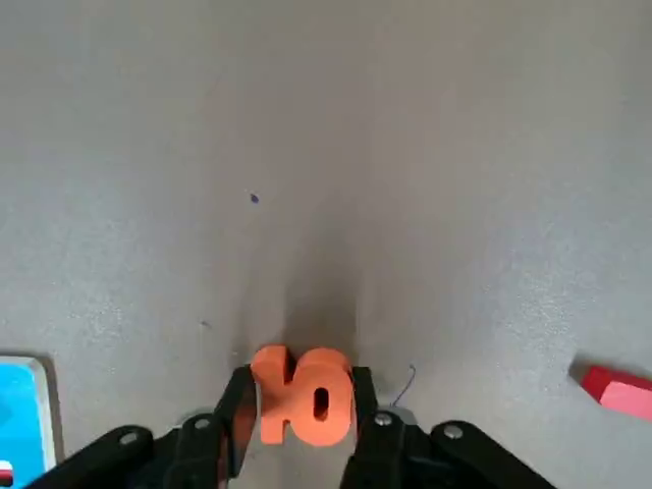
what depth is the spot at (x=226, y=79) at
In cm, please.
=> The depth is 14.3 cm.
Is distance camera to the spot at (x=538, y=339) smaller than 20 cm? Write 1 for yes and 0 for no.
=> 1
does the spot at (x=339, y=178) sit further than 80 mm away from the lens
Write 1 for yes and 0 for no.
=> 1
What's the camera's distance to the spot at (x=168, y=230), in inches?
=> Depth: 6.1 in.
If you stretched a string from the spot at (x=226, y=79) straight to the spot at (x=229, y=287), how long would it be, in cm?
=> Close to 7.9 cm.
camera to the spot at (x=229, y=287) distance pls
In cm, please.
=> Estimated at 15.8 cm.
